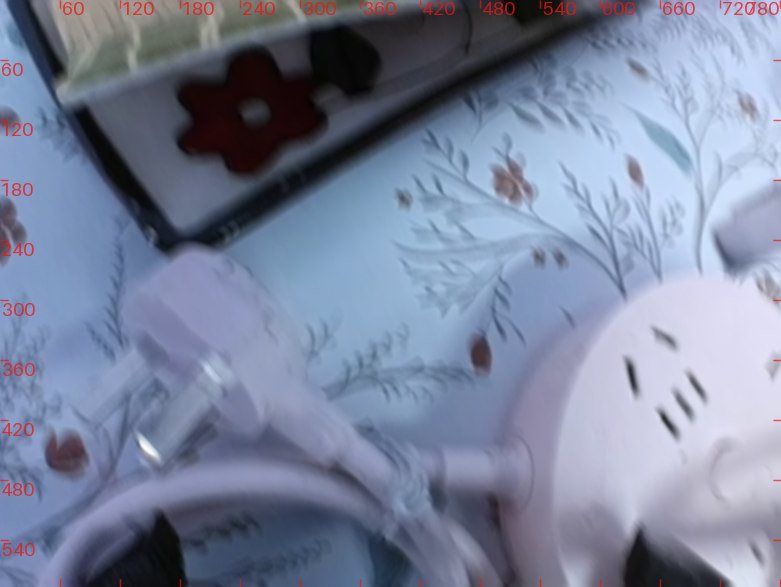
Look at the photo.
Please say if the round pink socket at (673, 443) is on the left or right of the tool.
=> right
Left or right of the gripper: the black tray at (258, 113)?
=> left
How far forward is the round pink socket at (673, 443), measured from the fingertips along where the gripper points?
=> approx. 17 millimeters
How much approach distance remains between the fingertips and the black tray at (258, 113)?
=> approx. 68 millimeters
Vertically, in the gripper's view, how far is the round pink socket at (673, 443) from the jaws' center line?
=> 13 millimeters up
